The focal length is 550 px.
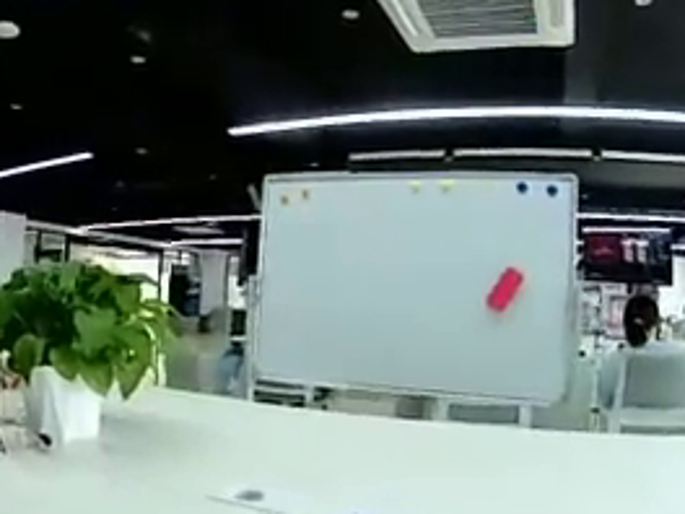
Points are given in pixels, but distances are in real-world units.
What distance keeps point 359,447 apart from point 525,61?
3.232m

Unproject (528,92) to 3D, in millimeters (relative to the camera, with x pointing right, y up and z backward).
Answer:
(1389, 1258, -3833)

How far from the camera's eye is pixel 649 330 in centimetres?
217.9

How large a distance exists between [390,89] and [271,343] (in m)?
2.928

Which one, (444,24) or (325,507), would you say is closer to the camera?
(325,507)

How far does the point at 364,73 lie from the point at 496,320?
283.8cm

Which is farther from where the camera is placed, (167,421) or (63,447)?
(167,421)

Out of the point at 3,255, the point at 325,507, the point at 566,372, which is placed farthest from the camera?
the point at 3,255

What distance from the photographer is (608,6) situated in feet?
8.643

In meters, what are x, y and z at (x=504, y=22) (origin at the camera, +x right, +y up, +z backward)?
(0.837, 1.233, -2.576)

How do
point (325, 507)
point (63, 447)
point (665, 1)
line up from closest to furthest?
point (325, 507) < point (63, 447) < point (665, 1)

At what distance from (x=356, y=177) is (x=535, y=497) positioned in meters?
1.064

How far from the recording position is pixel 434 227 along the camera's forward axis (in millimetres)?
1438

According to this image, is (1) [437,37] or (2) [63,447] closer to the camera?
(2) [63,447]

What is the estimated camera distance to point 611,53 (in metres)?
3.133

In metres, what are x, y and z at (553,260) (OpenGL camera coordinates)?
(0.534, -0.004, -1.313)

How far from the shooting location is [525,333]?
1.325m

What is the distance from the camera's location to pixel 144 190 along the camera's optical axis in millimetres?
5011

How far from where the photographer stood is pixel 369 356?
1.471 metres

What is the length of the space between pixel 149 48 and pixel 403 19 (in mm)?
1766

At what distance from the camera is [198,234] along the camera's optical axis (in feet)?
15.885

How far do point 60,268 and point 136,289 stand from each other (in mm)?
152

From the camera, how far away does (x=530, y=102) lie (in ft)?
12.950
